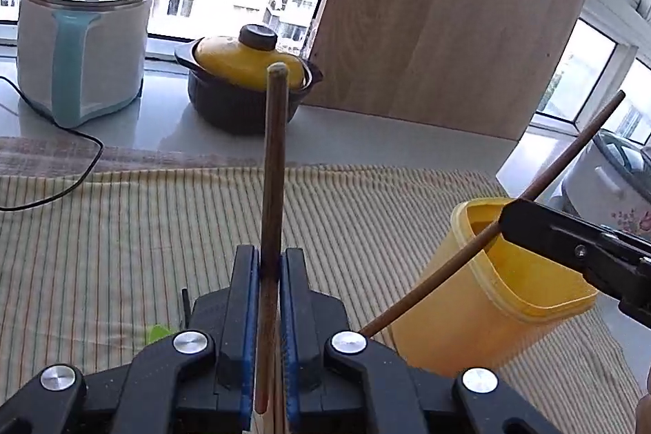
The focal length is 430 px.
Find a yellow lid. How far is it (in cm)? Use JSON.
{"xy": [238, 59], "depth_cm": 50.9}
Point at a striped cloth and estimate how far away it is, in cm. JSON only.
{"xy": [70, 281], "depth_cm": 30.8}
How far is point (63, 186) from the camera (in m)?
0.375
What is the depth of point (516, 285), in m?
0.342
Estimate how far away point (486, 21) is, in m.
0.645
